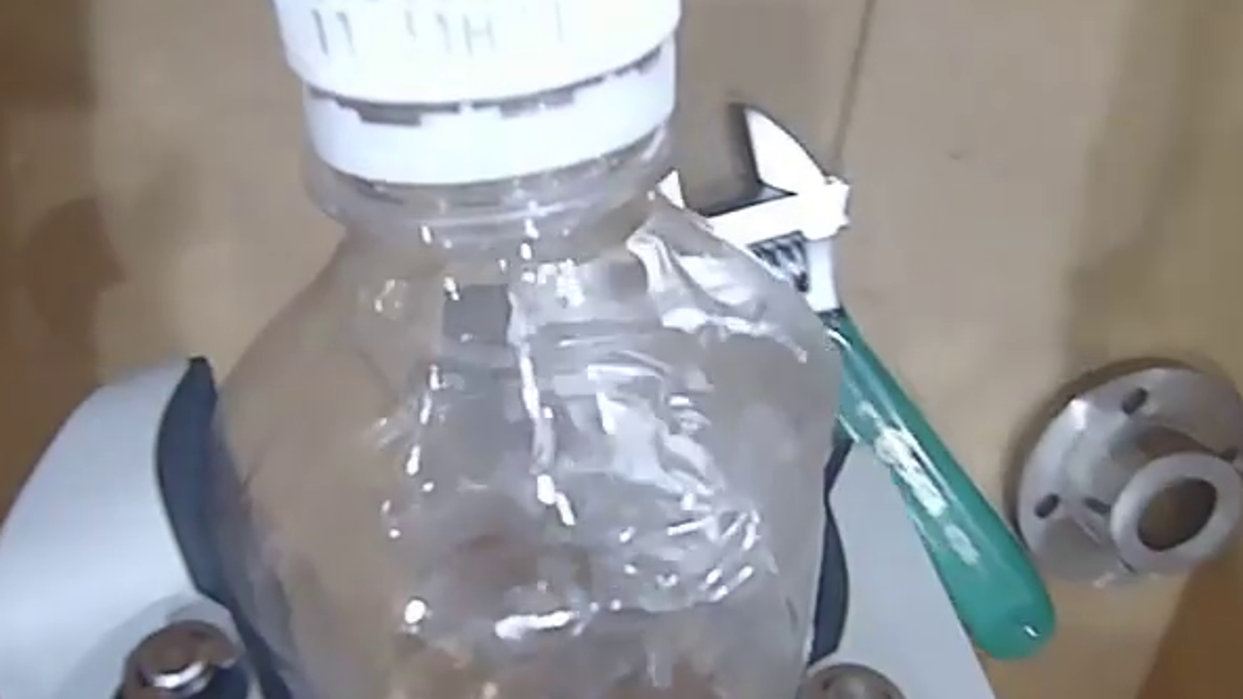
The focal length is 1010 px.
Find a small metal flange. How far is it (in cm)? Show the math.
Position in the image: (1134, 477)
Edge pixels: (1134, 364), (1134, 578)
Size in the image = 578 - 364 = 214 px
Actual size ≈ 4.7 cm
Distance = focal length * actual size / size in the image = 1010 * 4.7 / 214 = 22.2 cm
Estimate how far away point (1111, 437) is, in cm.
21.7
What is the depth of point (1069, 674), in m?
0.258
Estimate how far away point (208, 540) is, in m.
0.106
